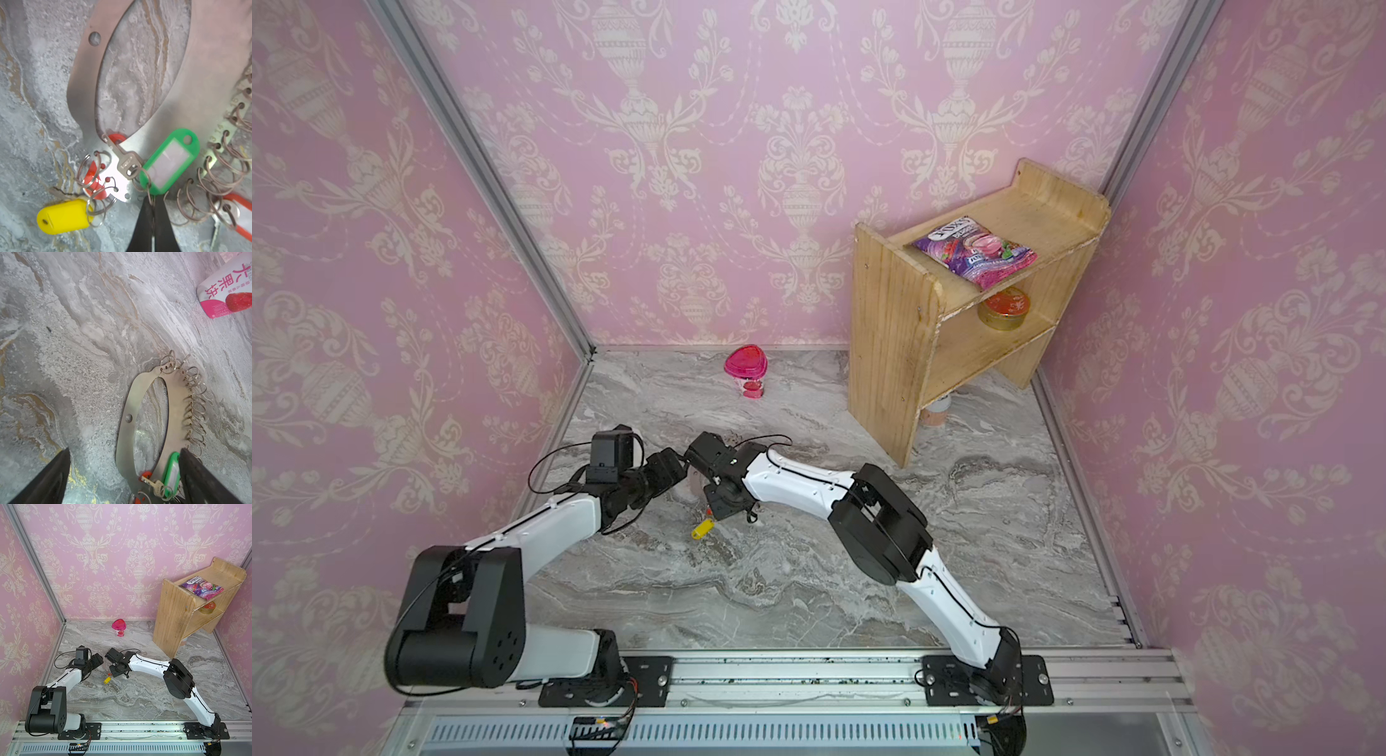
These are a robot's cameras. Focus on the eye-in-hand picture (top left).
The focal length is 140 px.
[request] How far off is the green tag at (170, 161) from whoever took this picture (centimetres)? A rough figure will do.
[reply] Roughly 9 centimetres from the viewpoint.
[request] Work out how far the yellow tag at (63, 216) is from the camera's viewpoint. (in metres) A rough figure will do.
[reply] Estimated at 0.12 metres.
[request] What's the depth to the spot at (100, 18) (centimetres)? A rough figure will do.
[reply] Approximately 10 centimetres.
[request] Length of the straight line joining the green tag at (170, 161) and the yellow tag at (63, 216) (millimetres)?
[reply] I get 92 millimetres.
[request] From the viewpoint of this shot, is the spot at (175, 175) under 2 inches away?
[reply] No.
